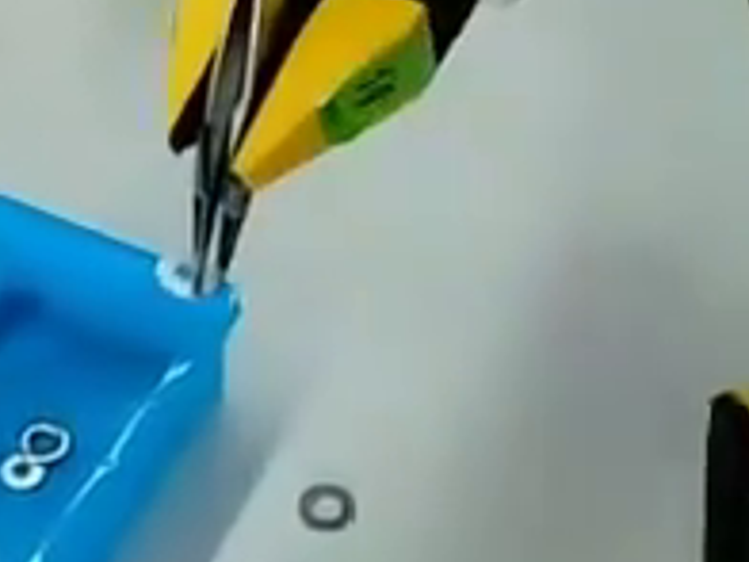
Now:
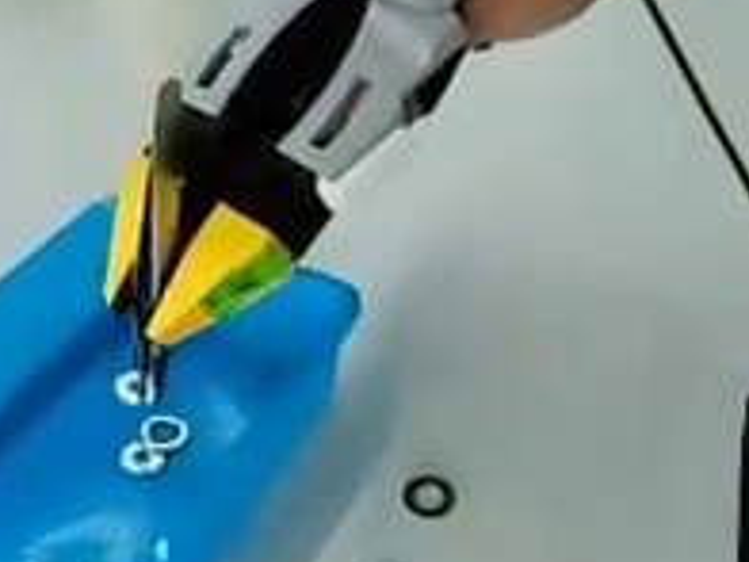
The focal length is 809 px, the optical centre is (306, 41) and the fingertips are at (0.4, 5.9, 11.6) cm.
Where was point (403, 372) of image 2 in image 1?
[300, 375]
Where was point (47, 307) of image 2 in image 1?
out of view
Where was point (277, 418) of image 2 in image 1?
[151, 433]
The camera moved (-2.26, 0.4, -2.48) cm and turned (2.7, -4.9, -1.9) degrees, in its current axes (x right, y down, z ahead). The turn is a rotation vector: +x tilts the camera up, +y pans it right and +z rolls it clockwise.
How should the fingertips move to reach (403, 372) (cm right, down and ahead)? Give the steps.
Match in image 1: (300, 375)
Lens distortion: too large to triangulate
Depth by eye ≈ 31.6 cm
Right of the camera ≈ 4.0 cm
Down from the camera ≈ 13.8 cm
Offset = (right, down, depth) - fingertips = (4.0, 13.8, 31.6) - (0.4, 5.9, 11.6) = (3.6, 7.9, 20.0) cm
Between the fingers? no
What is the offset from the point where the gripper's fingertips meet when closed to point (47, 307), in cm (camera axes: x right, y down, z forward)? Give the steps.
Match in image 1: out of view, so can't triangulate
Depth by eye ≈ 30.1 cm
Right of the camera ≈ -10.4 cm
Down from the camera ≈ 10.7 cm
Offset = (right, down, depth) - fingertips = (-10.4, 10.7, 30.1) - (0.4, 5.9, 11.6) = (-10.8, 4.8, 18.5) cm
Between the fingers? no
